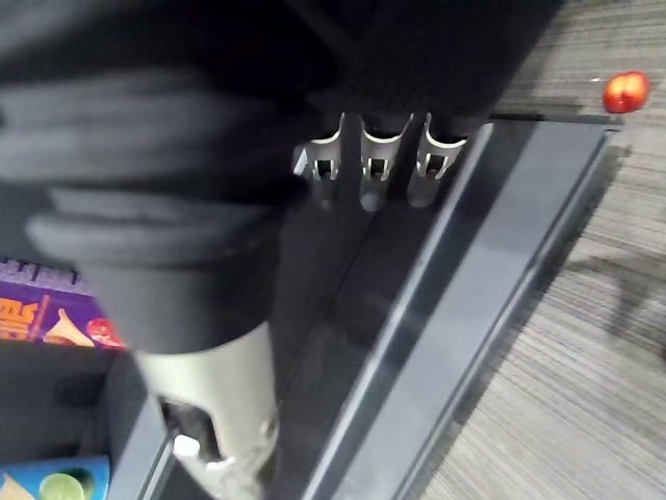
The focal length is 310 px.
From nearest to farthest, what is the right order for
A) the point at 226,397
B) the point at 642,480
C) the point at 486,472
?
1. the point at 226,397
2. the point at 642,480
3. the point at 486,472

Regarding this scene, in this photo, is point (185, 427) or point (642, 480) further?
point (642, 480)

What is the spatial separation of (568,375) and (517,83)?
54.6 centimetres

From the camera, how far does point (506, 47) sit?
2.55 inches

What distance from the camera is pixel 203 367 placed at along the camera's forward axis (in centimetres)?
6.6

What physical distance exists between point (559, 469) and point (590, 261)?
310mm

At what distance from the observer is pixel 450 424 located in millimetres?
504

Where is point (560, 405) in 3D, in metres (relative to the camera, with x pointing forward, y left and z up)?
(0.467, -0.354, -0.214)

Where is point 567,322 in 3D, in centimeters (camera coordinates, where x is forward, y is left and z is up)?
(48.3, -37.6, -9.2)

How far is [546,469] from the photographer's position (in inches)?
18.09

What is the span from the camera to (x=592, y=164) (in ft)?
1.445

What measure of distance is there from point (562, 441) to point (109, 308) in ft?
2.003

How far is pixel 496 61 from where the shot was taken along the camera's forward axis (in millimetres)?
68

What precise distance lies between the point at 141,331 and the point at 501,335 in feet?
1.788

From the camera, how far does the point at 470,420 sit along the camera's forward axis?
53.9 cm

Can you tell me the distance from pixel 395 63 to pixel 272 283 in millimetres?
52

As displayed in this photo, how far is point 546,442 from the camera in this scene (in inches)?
18.43

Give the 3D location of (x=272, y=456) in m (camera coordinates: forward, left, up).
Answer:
(0.087, 0.015, -0.054)

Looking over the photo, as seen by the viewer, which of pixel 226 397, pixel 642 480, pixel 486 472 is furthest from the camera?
pixel 486 472

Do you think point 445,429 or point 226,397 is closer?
point 226,397

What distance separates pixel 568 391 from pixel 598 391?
3.6cm

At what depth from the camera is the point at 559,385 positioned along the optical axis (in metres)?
0.473
